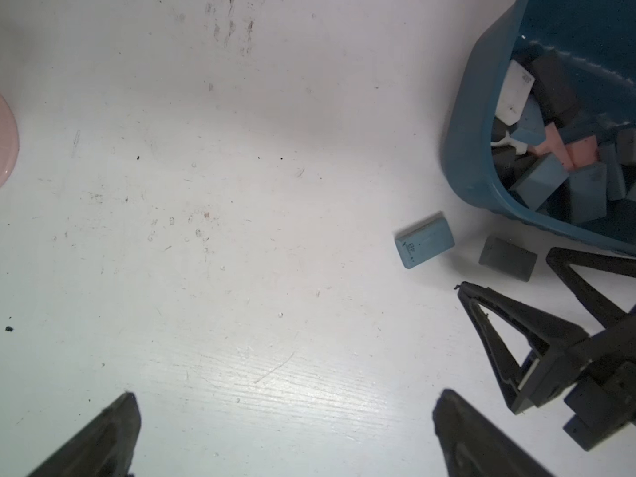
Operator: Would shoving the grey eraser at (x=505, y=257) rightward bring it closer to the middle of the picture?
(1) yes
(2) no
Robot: 2
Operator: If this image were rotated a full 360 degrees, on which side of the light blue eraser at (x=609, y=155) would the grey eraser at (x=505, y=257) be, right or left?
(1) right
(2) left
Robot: 2
